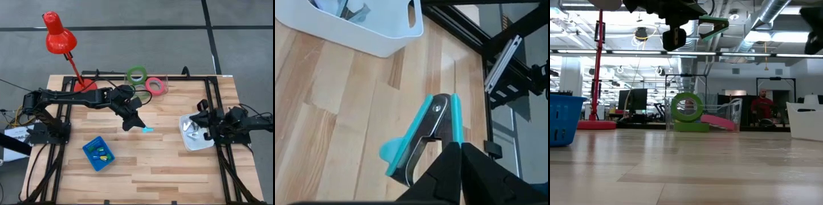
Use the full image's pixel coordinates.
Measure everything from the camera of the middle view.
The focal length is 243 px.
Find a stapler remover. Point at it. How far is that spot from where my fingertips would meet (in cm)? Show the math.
Where the fingertips would meet: pixel (461, 152), depth ≈ 11.0 cm
Stapler remover: pixel (425, 134), depth ≈ 13.4 cm
Forward = object depth - fingertip depth = 13.4 - 11.0 = 2.4 cm
Right of the fingertips ≈ -1.7 cm
Down from the fingertips ≈ -0.6 cm
Total distance = √(forward² + right² + down²) = √(2.4² + (-1.7)² + (-0.6)²) = 3.0 cm
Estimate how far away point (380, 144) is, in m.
0.348
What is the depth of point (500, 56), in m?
0.599
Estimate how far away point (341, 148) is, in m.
0.309
